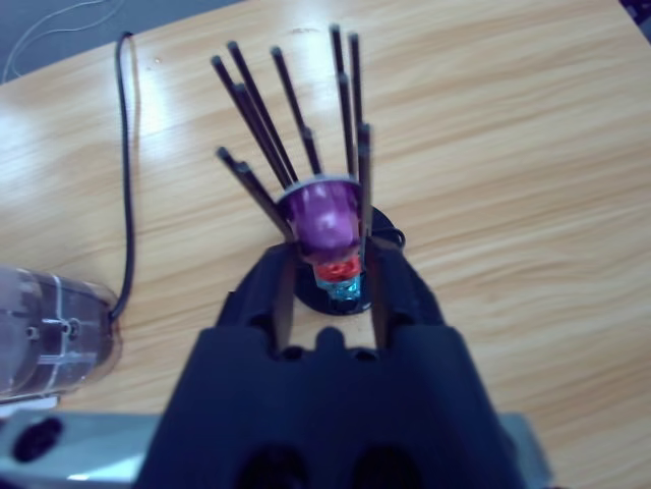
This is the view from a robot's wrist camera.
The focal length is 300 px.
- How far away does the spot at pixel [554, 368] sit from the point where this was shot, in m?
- It's roughly 0.244 m from the lens.
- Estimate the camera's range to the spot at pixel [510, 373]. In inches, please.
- I'd say 9.7 in.
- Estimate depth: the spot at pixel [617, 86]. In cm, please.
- I'd estimate 30.2 cm.
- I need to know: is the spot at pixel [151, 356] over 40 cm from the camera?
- no
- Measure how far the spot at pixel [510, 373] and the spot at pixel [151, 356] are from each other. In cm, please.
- About 31.2 cm apart.
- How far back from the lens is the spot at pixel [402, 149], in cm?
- 30.5 cm.
